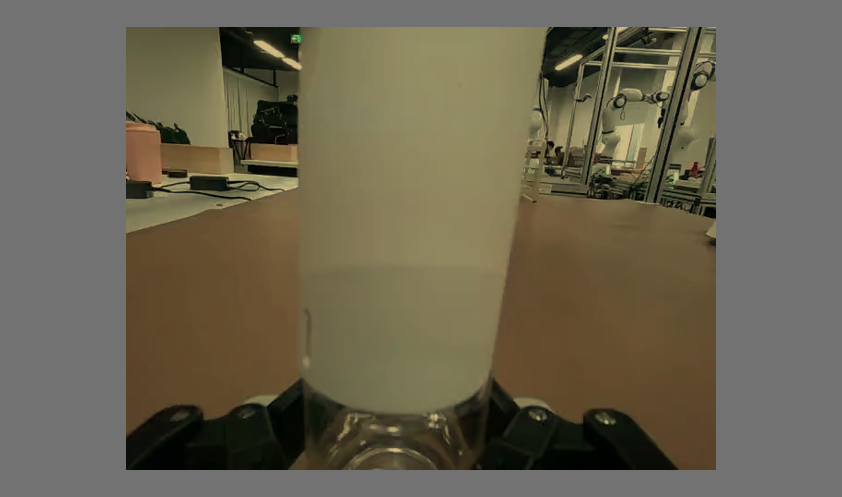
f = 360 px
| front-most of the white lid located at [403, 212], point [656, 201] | The white lid located at [403, 212]. |
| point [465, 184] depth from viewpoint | 8.1 cm. |
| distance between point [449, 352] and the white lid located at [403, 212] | 3.9 cm. |
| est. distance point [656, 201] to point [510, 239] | 147.2 cm. |
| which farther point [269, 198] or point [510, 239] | Point [269, 198]. |
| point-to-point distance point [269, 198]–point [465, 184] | 83.9 cm. |
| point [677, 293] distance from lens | 39.3 cm. |
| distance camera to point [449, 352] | 9.4 cm. |
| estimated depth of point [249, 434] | 9.3 cm. |
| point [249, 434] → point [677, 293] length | 44.5 cm. |
